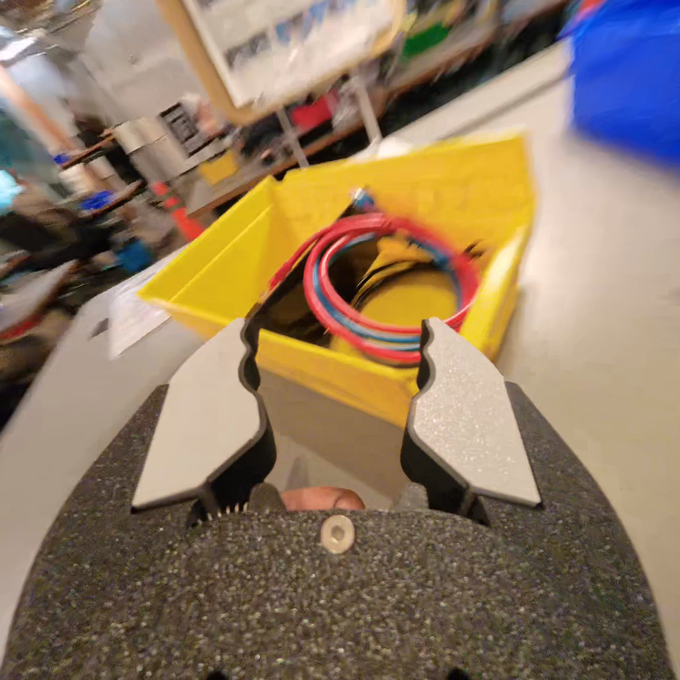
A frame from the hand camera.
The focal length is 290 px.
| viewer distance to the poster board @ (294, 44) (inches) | 17.6 |
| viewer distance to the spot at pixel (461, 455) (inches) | 2.6 |
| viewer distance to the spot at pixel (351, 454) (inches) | 8.0 |
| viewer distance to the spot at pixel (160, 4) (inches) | 16.2 |
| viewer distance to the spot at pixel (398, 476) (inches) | 7.2 |
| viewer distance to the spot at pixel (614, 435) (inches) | 6.1 |
